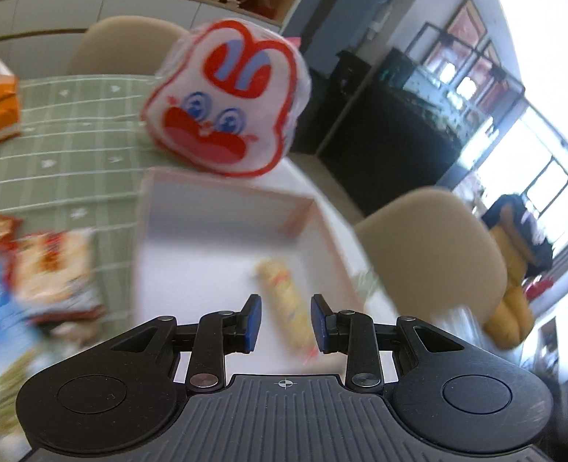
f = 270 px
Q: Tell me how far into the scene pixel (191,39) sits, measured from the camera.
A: 10.6 inches.
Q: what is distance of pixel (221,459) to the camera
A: 1.4 inches.
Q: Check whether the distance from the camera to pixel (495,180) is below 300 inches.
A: Yes.
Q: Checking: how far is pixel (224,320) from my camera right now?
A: 3.8 inches.
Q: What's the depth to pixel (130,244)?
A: 9.7 inches.
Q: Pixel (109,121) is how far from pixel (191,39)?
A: 7.4 inches.
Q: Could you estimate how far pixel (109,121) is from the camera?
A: 13.7 inches.
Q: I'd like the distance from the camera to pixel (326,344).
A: 3.9 inches.
